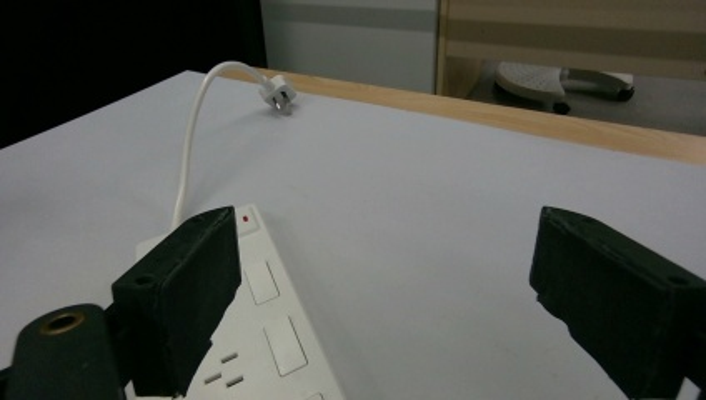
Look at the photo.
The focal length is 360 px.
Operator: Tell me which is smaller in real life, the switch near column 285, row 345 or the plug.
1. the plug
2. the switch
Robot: 2. the switch
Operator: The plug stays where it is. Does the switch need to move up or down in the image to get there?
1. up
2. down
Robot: 1. up
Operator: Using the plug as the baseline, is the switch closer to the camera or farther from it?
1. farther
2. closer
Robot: 2. closer
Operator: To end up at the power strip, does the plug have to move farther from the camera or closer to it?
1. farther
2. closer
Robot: 2. closer
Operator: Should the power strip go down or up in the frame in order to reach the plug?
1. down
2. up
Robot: 2. up
